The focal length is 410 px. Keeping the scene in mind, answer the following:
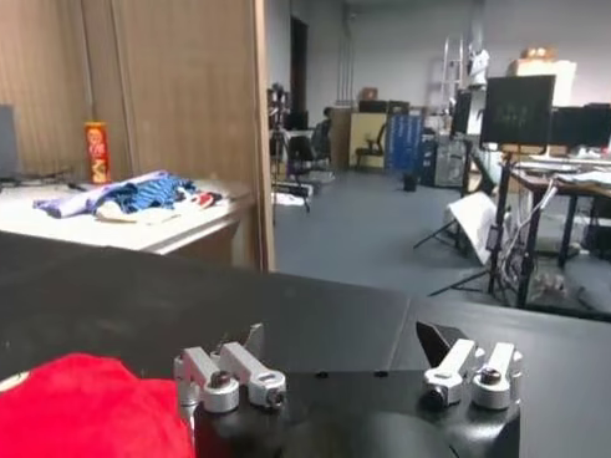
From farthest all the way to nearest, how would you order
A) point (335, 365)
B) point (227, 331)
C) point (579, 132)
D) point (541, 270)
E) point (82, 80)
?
1. point (579, 132)
2. point (541, 270)
3. point (82, 80)
4. point (227, 331)
5. point (335, 365)

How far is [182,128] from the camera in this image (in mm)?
1531

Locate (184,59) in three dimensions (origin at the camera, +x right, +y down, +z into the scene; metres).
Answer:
(-0.422, -0.595, 1.459)

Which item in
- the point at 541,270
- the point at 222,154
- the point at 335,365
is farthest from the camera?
the point at 541,270

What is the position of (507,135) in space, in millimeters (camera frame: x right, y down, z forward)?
(987, -459, 1964)

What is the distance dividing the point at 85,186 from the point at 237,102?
58.5 cm

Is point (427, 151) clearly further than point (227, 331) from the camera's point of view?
Yes

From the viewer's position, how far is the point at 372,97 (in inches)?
274.38

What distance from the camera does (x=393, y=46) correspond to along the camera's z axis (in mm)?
6667

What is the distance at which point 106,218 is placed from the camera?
0.951 m

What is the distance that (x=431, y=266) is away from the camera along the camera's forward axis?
115.88 inches

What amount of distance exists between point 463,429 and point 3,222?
109.9 centimetres

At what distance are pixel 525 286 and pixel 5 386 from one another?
2208mm

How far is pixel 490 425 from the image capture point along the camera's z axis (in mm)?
134

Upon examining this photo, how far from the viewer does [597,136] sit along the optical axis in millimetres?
3267

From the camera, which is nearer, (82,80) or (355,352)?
(355,352)

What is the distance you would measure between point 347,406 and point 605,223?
3.951 m

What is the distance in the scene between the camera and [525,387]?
38.2 cm

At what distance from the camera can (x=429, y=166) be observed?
6470 millimetres

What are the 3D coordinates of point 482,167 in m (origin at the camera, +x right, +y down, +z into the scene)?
(1.549, -0.539, 3.527)

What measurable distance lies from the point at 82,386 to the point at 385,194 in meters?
5.299

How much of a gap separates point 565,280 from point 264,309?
2803 mm

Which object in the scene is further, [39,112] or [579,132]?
[579,132]
